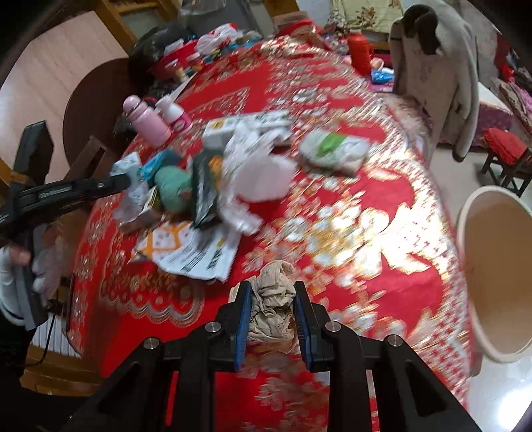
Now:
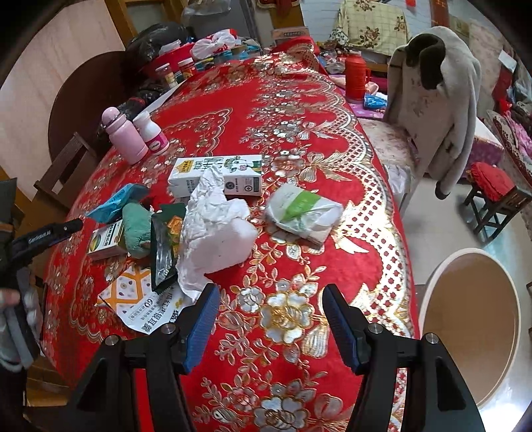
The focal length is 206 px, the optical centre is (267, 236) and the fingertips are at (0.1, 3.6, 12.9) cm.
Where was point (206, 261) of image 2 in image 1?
[249, 189]
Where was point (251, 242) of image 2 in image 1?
[289, 178]
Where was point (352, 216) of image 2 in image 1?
[379, 151]
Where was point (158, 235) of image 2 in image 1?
[200, 173]
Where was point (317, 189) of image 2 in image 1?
[343, 134]
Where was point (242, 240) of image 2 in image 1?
[281, 170]
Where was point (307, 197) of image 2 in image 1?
[336, 136]
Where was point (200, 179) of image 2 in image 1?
[234, 132]
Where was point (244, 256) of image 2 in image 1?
[284, 191]
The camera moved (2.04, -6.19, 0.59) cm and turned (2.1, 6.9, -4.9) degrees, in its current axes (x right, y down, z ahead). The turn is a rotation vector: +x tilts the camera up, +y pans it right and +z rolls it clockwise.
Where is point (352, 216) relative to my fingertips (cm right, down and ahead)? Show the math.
Same point in image 1: (379, 151)
Lens distortion: too large to triangulate
Depth ≈ 22.3 cm
Right of the camera ≈ 9.9 cm
Down from the camera ≈ -2.3 cm
From the fingertips = (right, down, depth) − fingertips = (9.9, -2.3, 22.3) − (0.1, 3.6, 12.9) = (9.8, -5.9, 9.4) cm
Would the fingertips close on that exact spot? no
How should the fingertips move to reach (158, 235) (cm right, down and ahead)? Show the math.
Same point in image 1: (200, 173)
Lens distortion: too large to triangulate
Depth ≈ 17.5 cm
Right of the camera ≈ -10.2 cm
Down from the camera ≈ -0.1 cm
From the fingertips = (right, down, depth) − fingertips = (-10.2, -0.1, 17.5) − (0.1, 3.6, 12.9) = (-10.3, -3.7, 4.6) cm
Would the fingertips close on that exact spot? no
